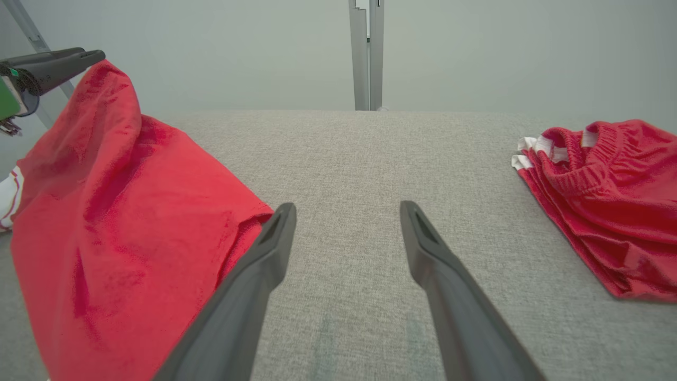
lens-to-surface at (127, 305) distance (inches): 6.3
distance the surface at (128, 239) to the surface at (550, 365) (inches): 10.6
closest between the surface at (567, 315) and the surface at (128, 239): surface at (567, 315)
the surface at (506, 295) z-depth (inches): 5.9
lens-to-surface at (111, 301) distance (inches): 6.3
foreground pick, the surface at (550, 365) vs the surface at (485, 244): surface at (550, 365)
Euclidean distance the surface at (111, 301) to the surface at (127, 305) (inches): 0.4
